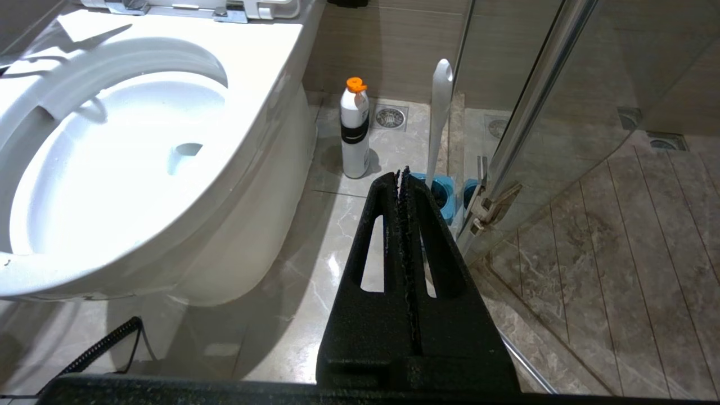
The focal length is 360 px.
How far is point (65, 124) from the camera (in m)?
0.555
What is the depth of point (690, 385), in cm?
62.8
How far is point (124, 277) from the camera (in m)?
0.388
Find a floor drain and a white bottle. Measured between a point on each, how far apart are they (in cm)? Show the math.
Floor drain: pixel (388, 117), depth ≈ 103.5 cm
White bottle: pixel (353, 102), depth ≈ 73.4 cm
Offset across the image ≈ 10.5 cm
Depth offset = 103.5 - 73.4 = 30.1 cm
Straight-line distance = √(offset across the image² + depth offset²) = √(10.5² + 30.1²) = 31.9 cm
